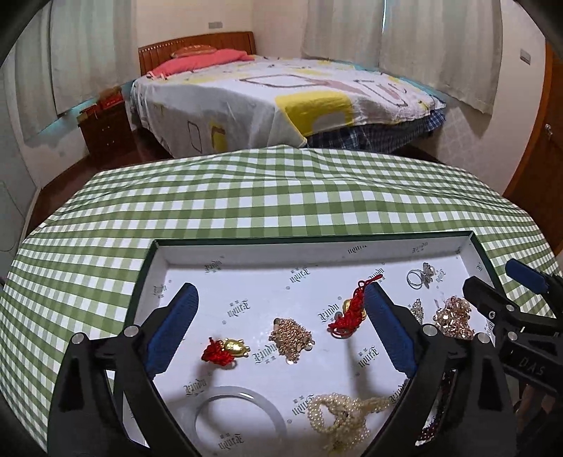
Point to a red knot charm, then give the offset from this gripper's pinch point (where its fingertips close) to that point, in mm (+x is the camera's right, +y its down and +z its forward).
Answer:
[348,316], offset (50, 32, 16)

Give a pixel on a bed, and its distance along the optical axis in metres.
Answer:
(282, 98), 0.358 metres

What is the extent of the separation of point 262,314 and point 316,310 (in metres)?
0.042

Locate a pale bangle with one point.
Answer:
[239,418]

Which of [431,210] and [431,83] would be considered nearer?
[431,210]

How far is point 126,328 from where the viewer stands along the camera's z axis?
64 mm

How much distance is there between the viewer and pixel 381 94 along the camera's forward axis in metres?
0.669

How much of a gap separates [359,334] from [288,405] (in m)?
0.075

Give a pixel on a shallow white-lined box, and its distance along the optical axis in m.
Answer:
(317,244), 0.173 m

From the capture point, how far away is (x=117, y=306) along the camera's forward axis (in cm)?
15.2

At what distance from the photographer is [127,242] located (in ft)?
0.671

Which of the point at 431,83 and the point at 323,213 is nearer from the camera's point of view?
the point at 323,213

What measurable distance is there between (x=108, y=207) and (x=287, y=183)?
0.261m

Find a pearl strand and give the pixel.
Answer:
(341, 411)

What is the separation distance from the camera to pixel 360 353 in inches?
5.30

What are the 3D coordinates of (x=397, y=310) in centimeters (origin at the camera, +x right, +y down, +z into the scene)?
(5.2, 3.8, 8.3)

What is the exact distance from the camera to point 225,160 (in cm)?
31.5

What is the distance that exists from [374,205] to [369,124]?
16.88 inches

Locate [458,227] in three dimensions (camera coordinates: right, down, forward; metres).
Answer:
(0.243, 0.001, 0.225)

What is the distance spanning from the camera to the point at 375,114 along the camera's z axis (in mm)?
537

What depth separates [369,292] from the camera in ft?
0.345

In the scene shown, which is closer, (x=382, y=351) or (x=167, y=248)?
(x=382, y=351)

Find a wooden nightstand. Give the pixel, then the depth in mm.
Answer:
[106,130], 1226 mm
